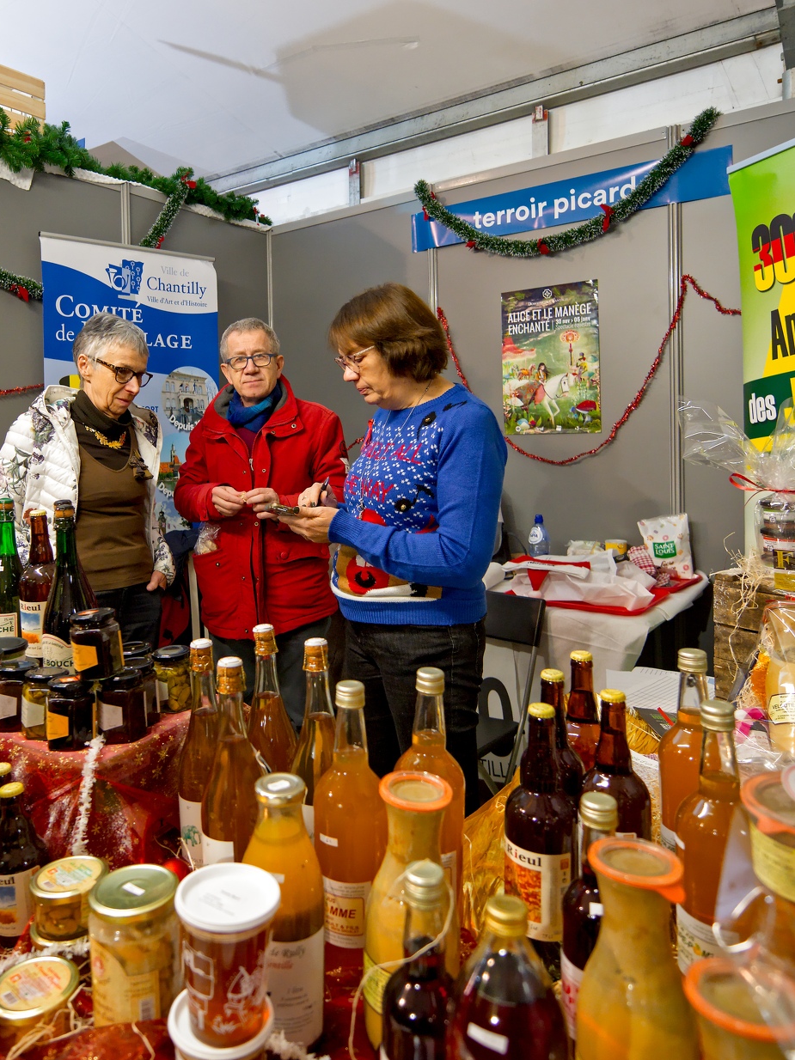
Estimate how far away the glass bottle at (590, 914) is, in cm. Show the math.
Opposite edges: (606, 793), (570, 1036)
True size ≈ 25.4 cm
Apparent size = √((606 - 570)² + (1036 - 793)²) = 246 px
Focal length ≈ 740 px
Depth = focal length × true size / apparent size = 740 × 25.4 / 246 = 76.4 cm
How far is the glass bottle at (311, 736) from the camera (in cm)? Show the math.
Opposite edges: (325, 639), (305, 825)
True size ≈ 28.4 cm
Apparent size = √((325 - 305)² + (825 - 639)²) = 187 px
Depth = focal length × true size / apparent size = 740 × 28.4 / 187 = 112.4 cm
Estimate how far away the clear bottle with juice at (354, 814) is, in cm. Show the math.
Opposite edges: (350, 679), (350, 950)
True size ≈ 33.9 cm
Apparent size = 950 - 679 = 271 px
Depth = focal length × true size / apparent size = 740 × 33.9 / 271 = 92.6 cm
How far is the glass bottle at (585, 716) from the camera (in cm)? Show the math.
Opposite edges: (576, 650), (588, 769)
True size ≈ 18.8 cm
Apparent size = √((588 - 576)² + (769 - 650)²) = 120 px
Depth = focal length × true size / apparent size = 740 × 18.8 / 120 = 115.9 cm
